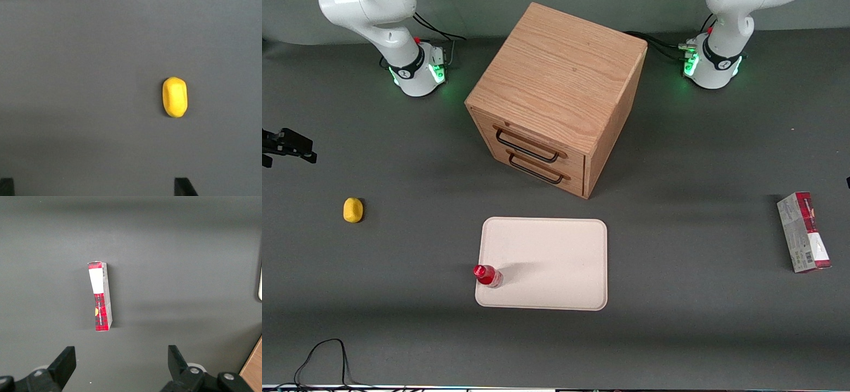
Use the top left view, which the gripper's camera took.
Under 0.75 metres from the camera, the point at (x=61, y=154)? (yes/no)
yes
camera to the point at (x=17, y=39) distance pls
Around 0.525 metres.
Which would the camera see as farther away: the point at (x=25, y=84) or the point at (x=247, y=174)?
I'd go with the point at (x=247, y=174).
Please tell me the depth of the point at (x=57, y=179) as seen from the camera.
About 0.598 metres.
